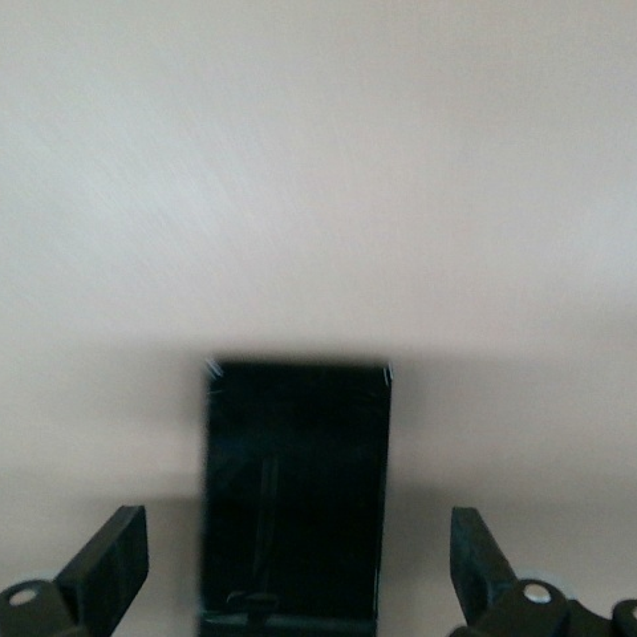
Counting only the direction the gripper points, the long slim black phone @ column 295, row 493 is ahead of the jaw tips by 16 millimeters.
